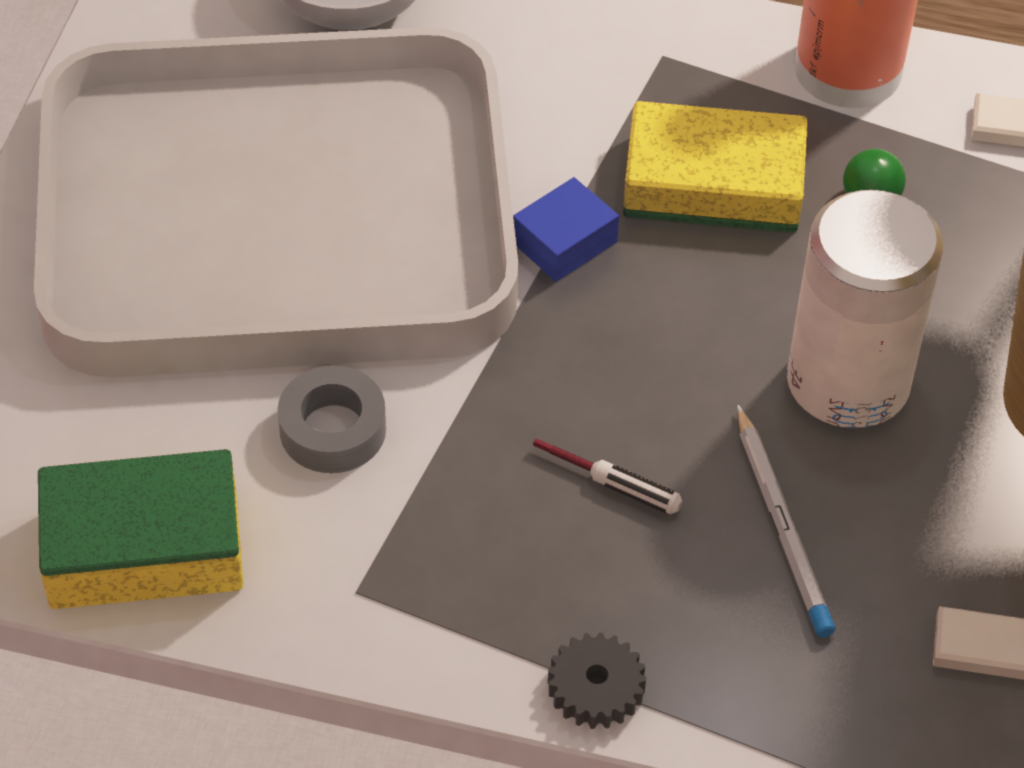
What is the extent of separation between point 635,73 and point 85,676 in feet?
2.99

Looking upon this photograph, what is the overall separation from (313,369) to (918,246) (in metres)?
0.32

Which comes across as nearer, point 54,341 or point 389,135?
point 54,341

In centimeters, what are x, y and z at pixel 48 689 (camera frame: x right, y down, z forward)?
(-39.8, 26.3, 211.8)

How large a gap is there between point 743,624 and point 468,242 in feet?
0.93

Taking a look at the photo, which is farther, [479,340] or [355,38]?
[355,38]

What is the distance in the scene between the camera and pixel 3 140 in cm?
250.3

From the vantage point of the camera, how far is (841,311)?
1.23m

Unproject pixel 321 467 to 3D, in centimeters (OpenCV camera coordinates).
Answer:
(-9.9, 4.3, 127.8)

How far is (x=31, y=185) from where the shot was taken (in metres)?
1.40

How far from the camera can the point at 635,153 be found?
1.38m

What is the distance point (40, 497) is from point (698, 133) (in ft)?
1.39

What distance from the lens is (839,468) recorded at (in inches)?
50.62

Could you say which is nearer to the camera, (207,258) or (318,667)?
(318,667)

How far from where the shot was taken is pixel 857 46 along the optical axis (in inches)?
55.29

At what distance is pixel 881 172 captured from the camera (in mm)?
1368

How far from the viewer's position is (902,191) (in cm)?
137.9

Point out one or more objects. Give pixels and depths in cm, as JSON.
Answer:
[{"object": "gear", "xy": [590, 695], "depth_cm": 118.8}]
